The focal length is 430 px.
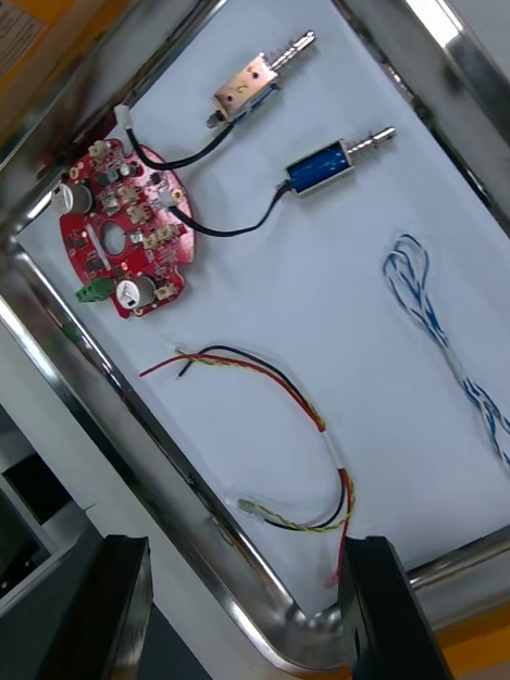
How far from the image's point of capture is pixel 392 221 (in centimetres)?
20.8

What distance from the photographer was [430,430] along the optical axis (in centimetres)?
22.5

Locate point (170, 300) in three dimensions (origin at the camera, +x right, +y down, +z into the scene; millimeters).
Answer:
(-46, -21, 232)

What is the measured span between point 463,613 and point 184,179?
26.6 centimetres

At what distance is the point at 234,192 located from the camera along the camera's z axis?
0.222 m

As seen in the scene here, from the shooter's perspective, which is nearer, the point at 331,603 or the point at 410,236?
the point at 410,236

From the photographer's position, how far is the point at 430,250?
20.7 centimetres

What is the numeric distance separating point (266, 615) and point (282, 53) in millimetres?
304

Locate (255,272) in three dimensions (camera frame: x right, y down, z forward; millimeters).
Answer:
(0, -36, 228)

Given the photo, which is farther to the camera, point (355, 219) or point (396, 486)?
point (396, 486)

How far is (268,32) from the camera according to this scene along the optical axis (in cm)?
20.2

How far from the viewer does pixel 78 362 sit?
0.248 m

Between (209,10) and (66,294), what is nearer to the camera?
(209,10)

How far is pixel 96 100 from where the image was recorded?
220mm

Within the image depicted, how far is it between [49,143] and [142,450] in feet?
0.585

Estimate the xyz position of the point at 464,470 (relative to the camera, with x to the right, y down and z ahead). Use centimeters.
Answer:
(11.0, 6.9, 22.5)

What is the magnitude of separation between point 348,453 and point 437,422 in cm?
5.0

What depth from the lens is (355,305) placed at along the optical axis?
220mm

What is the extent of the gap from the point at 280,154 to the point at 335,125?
2.9cm

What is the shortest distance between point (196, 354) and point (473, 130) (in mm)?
170

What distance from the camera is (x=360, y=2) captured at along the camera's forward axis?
18.5cm

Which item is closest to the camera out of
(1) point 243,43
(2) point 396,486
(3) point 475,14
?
(3) point 475,14

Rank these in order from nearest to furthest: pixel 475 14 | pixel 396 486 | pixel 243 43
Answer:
pixel 475 14 → pixel 243 43 → pixel 396 486
